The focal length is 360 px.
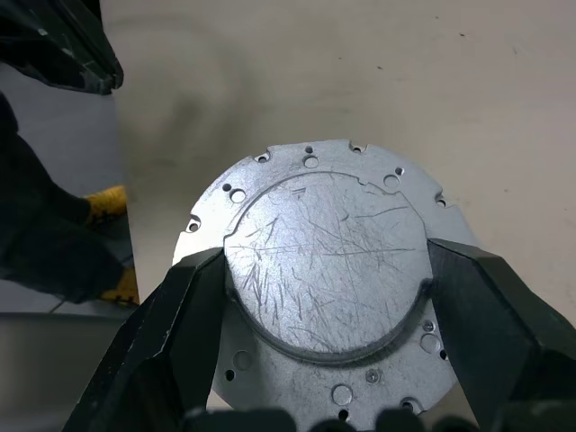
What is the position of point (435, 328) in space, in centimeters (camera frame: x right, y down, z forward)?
(3.8, 2.8, 9.0)

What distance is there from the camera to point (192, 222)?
0.108 metres

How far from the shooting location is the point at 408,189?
0.346 feet

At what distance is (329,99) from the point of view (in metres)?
0.175

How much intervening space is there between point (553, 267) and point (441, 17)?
14.5 centimetres

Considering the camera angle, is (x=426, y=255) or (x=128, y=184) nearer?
(x=426, y=255)

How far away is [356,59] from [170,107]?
10.1 centimetres

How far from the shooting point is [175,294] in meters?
0.072

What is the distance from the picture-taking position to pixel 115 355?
60 millimetres

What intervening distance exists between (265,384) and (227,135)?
0.397ft

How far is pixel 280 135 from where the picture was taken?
17.0 cm

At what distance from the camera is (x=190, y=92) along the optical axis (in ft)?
0.623

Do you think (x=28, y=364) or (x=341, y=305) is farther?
(x=28, y=364)

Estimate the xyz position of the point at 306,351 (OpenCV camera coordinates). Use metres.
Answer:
(0.006, 0.032, 0.085)

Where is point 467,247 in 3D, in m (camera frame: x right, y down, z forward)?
(0.045, 0.007, 0.087)

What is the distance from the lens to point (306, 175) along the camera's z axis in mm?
107

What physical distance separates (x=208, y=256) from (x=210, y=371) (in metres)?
0.027

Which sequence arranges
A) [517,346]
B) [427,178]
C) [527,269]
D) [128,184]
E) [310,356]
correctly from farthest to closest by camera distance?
1. [128,184]
2. [527,269]
3. [427,178]
4. [310,356]
5. [517,346]

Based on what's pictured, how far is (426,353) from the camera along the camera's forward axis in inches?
3.44

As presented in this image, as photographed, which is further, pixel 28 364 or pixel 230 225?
pixel 28 364

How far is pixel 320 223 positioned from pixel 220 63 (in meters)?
0.139

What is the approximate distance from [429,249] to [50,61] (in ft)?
0.391

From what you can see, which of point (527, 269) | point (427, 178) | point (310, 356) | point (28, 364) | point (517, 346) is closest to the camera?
point (517, 346)
